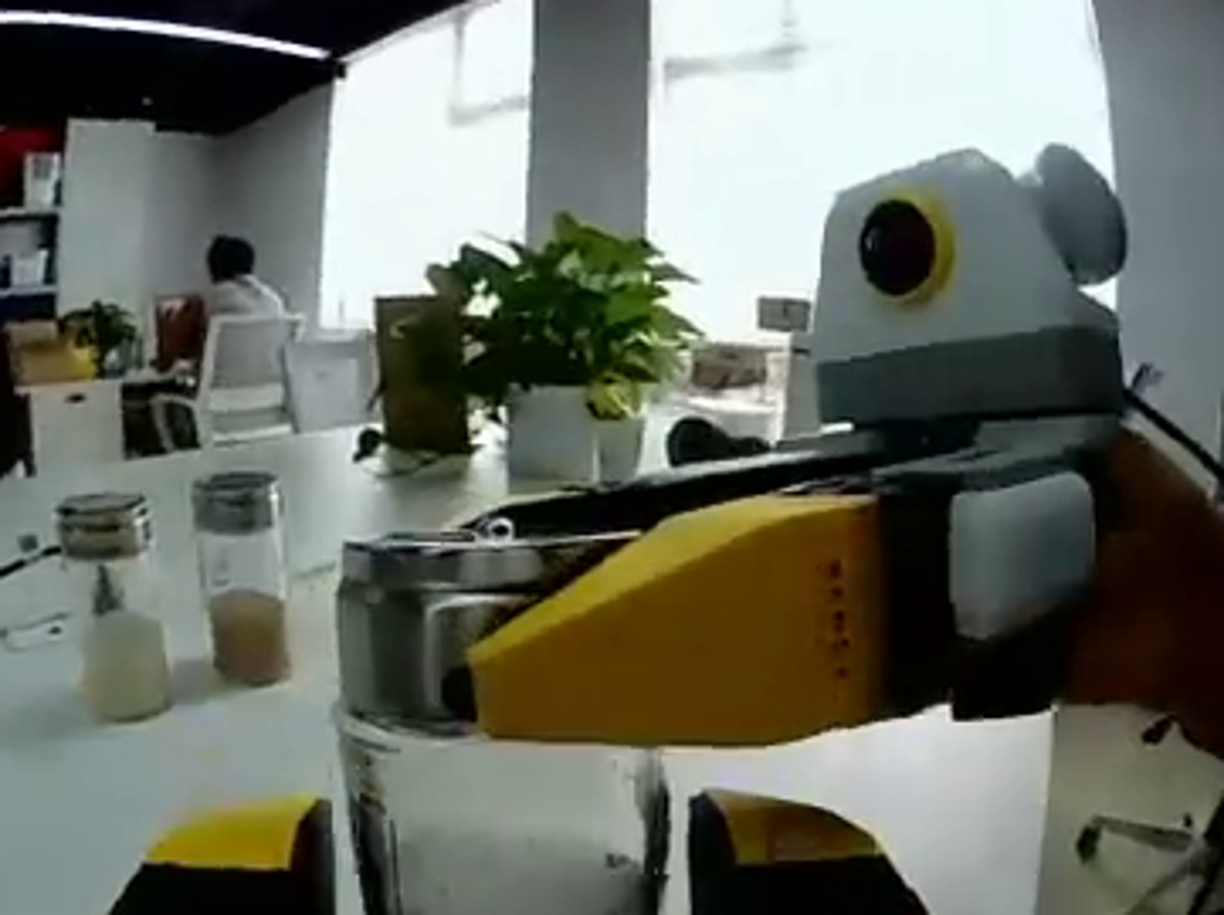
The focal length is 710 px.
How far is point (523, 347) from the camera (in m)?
0.961
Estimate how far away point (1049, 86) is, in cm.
153.2
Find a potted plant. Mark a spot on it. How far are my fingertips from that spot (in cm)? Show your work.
Where the fingertips would meet: at (503, 762), depth ≈ 12.4 cm
Potted plant: at (567, 323), depth ≈ 91.4 cm
Ahead = object depth − fingertip depth = 91.4 − 12.4 = 79.0 cm
Right of the fingertips ≈ 6.8 cm
Down from the fingertips ≈ -26.5 cm
Straight-line distance = √(ahead² + right² + down²) = √(79.0² + 6.8² + (-26.5)²) = 83.6 cm
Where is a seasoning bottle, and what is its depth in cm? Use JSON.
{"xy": [235, 503], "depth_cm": 38.9}
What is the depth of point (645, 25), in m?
2.476
